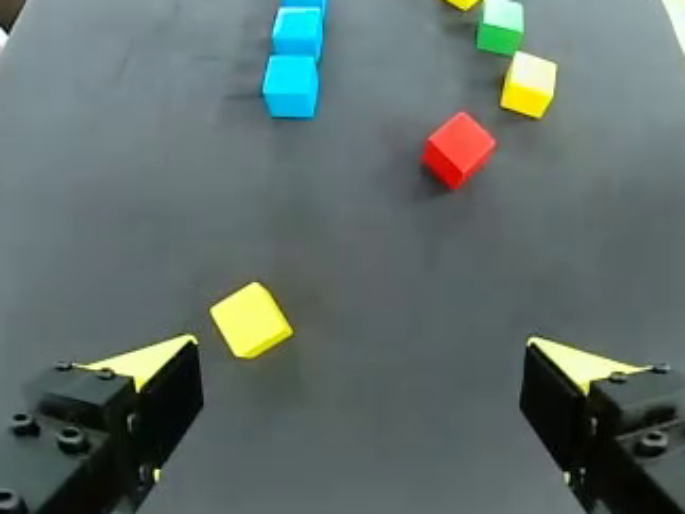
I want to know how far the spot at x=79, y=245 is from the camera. 27.7 cm
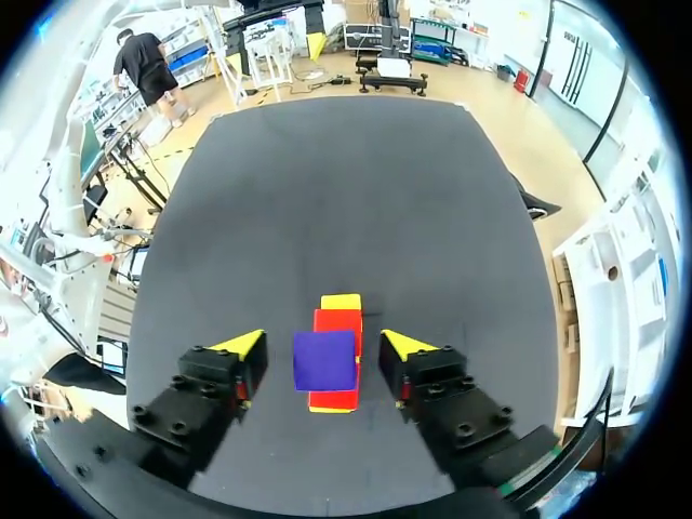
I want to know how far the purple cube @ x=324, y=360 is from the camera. 10.3 cm
